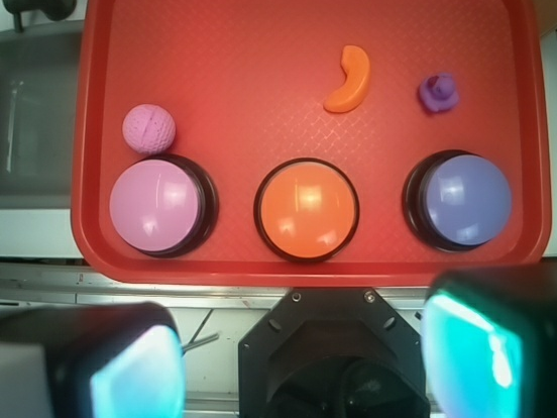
Can I get the width of the pink ball?
a. 8 cm
b. 4 cm
Answer: b. 4 cm
What's the camera's distance to the orange button at x=305, y=209?
a. 16 cm
b. 6 cm
c. 25 cm
d. 10 cm
Answer: c. 25 cm
Find the distance between the pink ball and the camera.
a. 15 cm
b. 9 cm
c. 25 cm
Answer: c. 25 cm
Please determine how far apart the red tray at x=304, y=16 and the pink ball at x=149, y=127 are.
a. 36 cm
b. 17 cm
c. 8 cm
d. 4 cm
Answer: b. 17 cm
the depth at the small purple duck?
a. 27 cm
b. 12 cm
Answer: a. 27 cm
